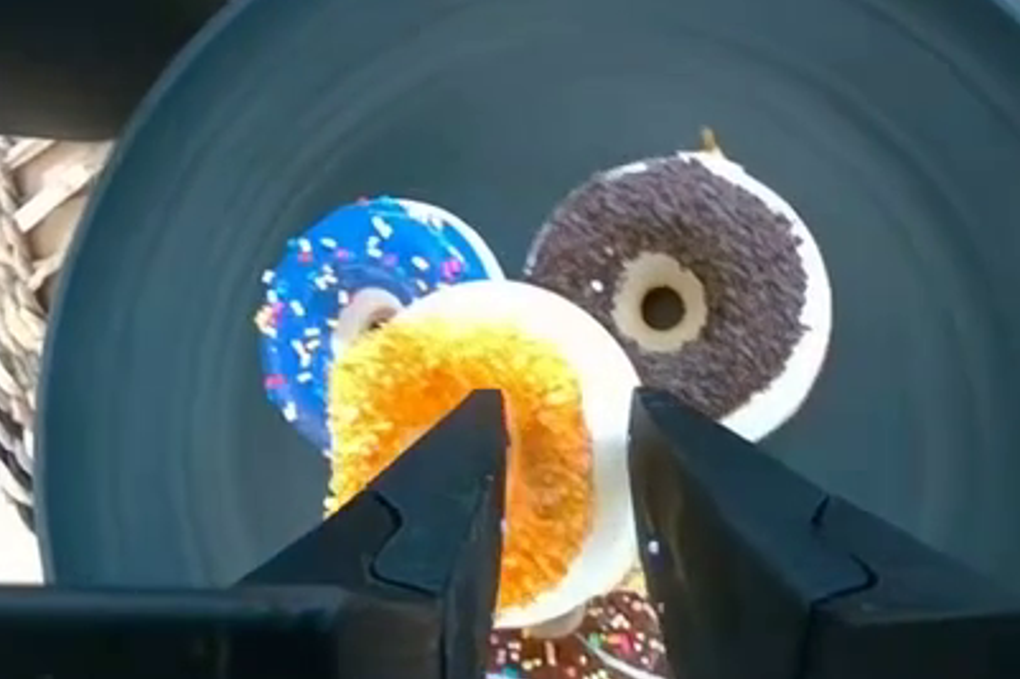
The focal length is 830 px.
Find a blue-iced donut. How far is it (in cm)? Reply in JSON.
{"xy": [390, 247], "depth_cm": 14.4}
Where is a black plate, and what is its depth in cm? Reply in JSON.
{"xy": [576, 8], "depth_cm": 14.9}
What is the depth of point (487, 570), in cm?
7.9
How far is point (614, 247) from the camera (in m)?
0.130
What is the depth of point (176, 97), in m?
0.159
